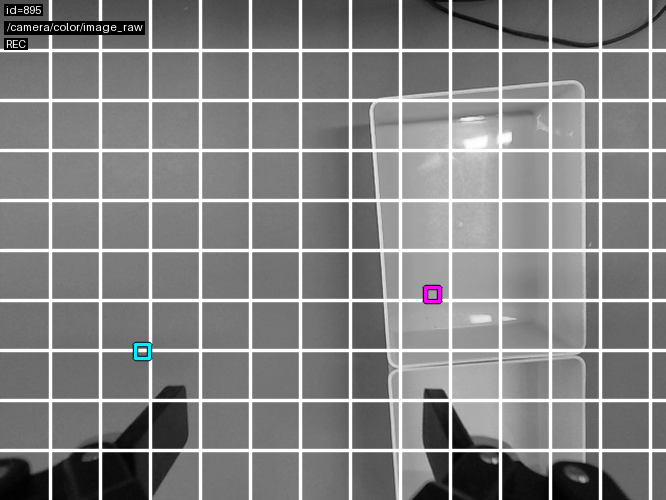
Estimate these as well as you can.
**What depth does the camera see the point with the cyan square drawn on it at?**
From the lens, the point with the cyan square drawn on it is about 60.4 centimetres away.

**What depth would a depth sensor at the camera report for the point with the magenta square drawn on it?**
The point with the magenta square drawn on it has a depth from the camera of 58.3 centimetres.

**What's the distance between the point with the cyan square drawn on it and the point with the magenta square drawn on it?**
The distance separating the point with the cyan square drawn on it and the point with the magenta square drawn on it is roughly 44.2 centimetres.

